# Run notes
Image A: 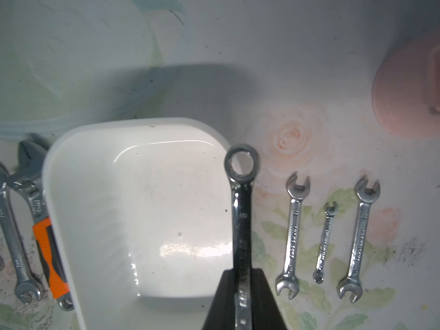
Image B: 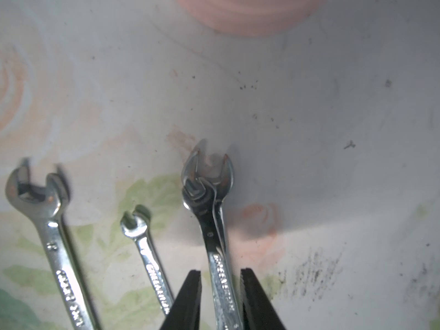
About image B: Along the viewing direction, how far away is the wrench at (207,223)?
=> 101 millimeters
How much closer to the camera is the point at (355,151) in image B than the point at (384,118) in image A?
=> 82 millimeters
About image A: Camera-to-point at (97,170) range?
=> 217 millimeters
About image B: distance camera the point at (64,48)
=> 82 millimeters
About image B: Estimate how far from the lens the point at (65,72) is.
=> 84 millimeters
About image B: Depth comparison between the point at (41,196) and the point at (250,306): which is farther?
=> the point at (41,196)
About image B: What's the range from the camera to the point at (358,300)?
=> 128 millimeters
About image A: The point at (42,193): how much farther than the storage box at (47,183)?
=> 76 millimeters
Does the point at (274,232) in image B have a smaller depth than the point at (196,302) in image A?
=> yes
